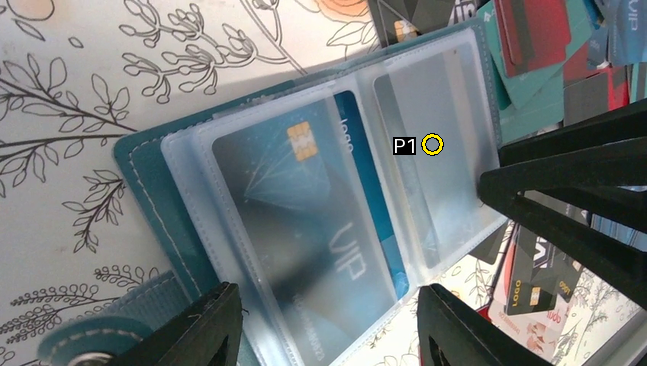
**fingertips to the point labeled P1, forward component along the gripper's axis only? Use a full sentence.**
The point labeled P1 lies ahead of the gripper tips, along the gripper axis, by 5.7 cm.

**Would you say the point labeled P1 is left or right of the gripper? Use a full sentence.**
Relative to my fingers, the point labeled P1 is on my right.

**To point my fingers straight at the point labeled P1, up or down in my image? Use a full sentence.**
In this camera frame, the fingers aim at the point labeled P1 once they move up.

